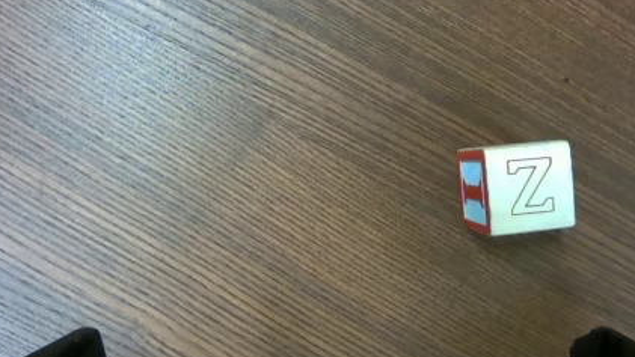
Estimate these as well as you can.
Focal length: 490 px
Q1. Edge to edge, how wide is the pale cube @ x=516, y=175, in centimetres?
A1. Somewhere near 4 cm.

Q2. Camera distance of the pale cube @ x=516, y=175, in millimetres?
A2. The camera is 163 mm from the pale cube @ x=516, y=175.

